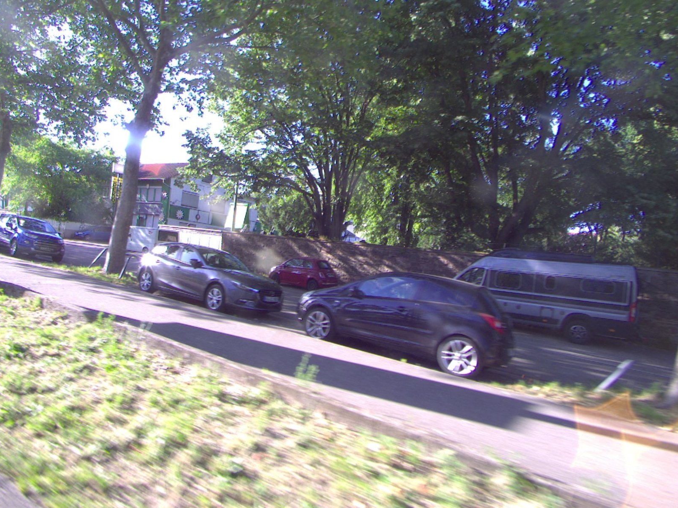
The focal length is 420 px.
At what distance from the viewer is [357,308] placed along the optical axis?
282 inches

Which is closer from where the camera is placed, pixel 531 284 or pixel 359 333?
pixel 359 333

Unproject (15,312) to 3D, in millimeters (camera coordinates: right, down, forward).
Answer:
(-4652, 808, 5739)

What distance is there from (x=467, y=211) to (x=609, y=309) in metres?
7.66

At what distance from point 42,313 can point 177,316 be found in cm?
196

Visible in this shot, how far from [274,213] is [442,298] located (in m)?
23.8

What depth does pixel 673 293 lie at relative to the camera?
14345 mm

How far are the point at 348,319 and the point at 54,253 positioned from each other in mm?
14671

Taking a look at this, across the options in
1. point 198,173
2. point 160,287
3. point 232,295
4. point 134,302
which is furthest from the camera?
point 198,173

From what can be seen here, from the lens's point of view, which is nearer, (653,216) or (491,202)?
(653,216)

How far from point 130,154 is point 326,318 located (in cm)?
888

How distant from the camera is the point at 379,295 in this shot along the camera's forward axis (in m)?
7.33

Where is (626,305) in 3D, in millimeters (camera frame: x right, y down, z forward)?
(8488, 1463, 12857)

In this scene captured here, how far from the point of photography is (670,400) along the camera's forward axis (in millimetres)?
5209

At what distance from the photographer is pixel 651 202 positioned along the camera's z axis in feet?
51.3

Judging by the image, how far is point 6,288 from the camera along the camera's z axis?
688 cm

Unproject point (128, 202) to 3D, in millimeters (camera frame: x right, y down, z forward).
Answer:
(-6450, -1520, 12487)

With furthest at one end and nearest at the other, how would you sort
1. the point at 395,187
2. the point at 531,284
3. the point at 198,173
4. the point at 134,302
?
the point at 395,187
the point at 198,173
the point at 531,284
the point at 134,302

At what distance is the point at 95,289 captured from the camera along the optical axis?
348 inches

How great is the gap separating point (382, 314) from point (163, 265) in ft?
20.3

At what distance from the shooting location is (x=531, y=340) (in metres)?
12.9

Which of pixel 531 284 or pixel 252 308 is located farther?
pixel 531 284

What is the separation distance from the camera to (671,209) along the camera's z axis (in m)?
15.8
